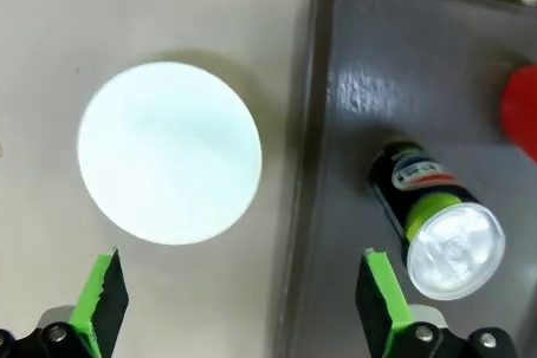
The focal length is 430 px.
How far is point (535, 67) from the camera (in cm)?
24.6
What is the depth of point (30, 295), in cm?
34.7
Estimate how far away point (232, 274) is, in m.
0.33
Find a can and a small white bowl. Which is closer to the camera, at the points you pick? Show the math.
Can: pixel (450, 234), depth ~ 17.7 cm
Small white bowl: pixel (172, 149), depth ~ 25.0 cm
Compare the depths: 17.7 < 25.0
Answer: can
